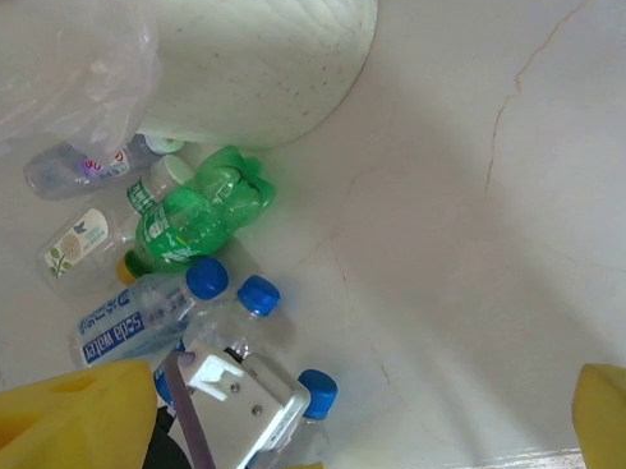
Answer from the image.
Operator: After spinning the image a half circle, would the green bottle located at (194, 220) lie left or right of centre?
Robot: right
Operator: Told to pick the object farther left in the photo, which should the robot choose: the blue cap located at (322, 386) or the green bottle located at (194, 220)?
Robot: the green bottle
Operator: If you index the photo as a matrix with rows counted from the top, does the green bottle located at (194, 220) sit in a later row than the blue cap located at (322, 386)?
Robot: no
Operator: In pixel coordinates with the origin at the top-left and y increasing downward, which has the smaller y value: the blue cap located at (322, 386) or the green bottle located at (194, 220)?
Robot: the green bottle
